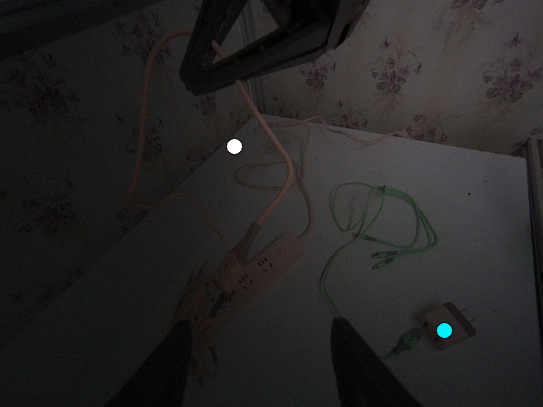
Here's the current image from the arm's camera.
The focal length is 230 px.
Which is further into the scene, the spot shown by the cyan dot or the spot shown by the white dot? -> The spot shown by the white dot.
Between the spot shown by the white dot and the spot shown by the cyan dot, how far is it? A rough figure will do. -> 61 cm.
